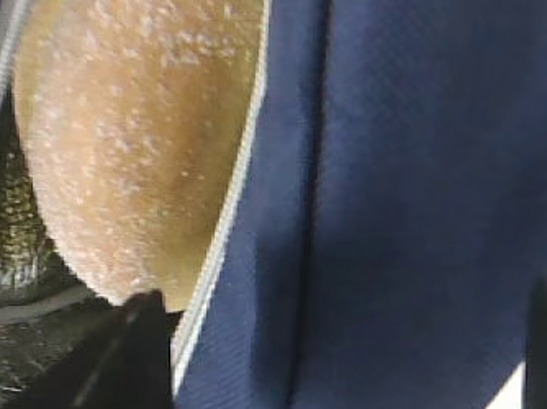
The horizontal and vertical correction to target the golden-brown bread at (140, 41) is 4 cm to the left and 3 cm up.
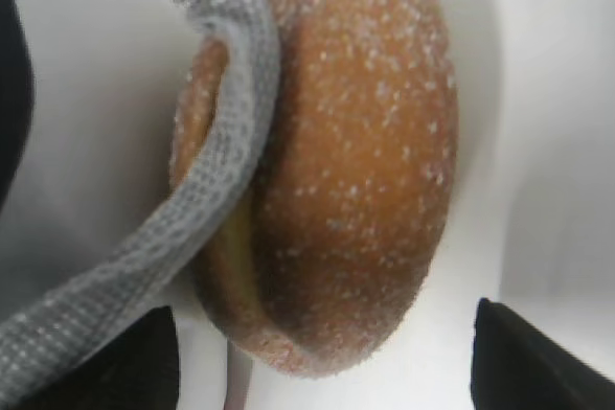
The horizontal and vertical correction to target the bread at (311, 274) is 0 cm to the left and 2 cm up.
